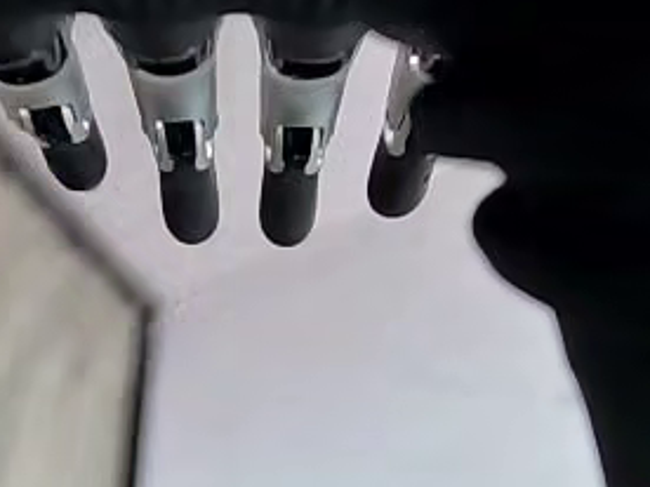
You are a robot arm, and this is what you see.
Q: Determine whether the surface at column 163, row 123 is located at a distance greater than 30 cm from the camera.
A: no
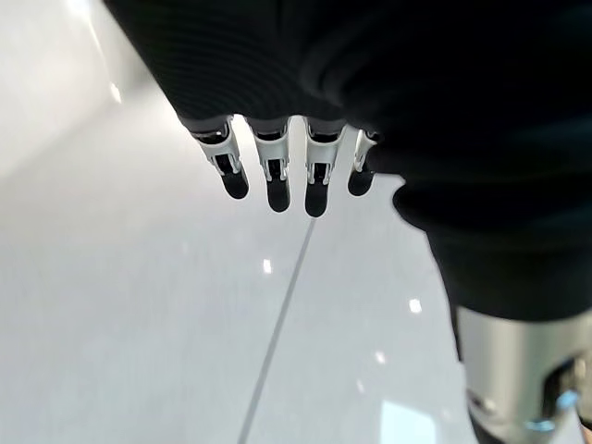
Q: Determine whether the surface at column 324, row 92 is located at a distance greater than 4 cm from the camera.
A: yes
